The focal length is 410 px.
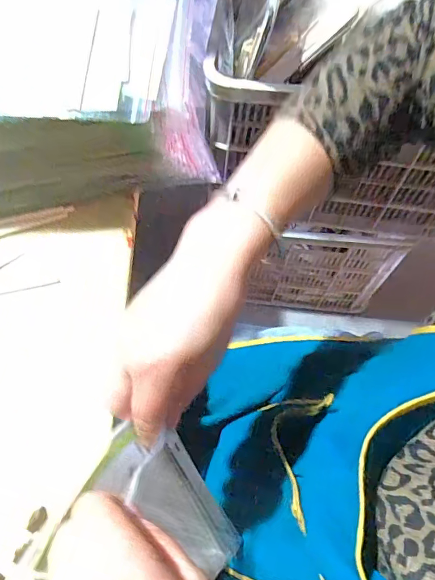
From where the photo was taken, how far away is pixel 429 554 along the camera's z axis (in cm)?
23.4

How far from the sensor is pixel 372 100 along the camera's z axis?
1.007 ft

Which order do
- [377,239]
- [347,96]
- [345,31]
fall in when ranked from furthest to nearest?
1. [377,239]
2. [345,31]
3. [347,96]

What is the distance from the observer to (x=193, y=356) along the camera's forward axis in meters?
0.254

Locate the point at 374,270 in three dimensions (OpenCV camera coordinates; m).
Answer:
(0.370, -0.034, 1.067)

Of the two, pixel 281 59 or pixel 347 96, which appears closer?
pixel 347 96

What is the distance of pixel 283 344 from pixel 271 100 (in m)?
0.397

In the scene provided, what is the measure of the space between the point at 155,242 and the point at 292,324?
0.618 meters

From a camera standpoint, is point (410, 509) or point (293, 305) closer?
point (410, 509)

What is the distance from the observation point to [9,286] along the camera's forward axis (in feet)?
1.252

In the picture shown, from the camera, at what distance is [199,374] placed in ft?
0.857

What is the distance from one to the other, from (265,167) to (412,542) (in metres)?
0.259

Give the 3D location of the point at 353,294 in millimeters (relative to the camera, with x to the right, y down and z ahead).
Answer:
(353, 23, 1158)

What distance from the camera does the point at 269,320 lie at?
1230 millimetres

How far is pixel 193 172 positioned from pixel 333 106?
7.12 inches

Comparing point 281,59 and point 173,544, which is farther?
point 281,59

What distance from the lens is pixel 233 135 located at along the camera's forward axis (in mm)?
774

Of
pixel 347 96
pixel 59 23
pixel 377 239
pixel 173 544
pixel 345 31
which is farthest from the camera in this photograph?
pixel 377 239

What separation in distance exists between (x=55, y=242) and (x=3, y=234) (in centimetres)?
5.7

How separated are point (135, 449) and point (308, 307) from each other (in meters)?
0.977

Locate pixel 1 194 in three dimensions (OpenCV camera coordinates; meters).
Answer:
(-0.213, -0.090, 0.402)

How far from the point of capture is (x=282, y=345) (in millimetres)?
530

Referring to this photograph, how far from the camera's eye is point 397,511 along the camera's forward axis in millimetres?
259
